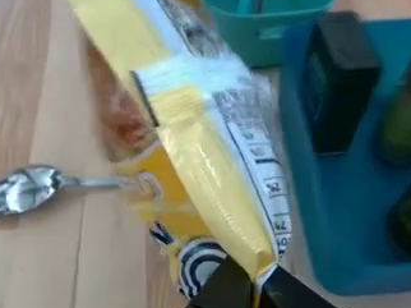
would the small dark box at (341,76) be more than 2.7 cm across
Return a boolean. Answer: True
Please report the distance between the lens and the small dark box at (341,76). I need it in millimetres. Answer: Roughly 249 mm
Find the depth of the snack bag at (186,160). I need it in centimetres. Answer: Roughly 9.9 cm
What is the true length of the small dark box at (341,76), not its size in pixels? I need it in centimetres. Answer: Roughly 9.3 cm
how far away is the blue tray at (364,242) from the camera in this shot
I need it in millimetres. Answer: Roughly 278 mm
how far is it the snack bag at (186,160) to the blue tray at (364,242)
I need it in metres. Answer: Roughly 0.213 m
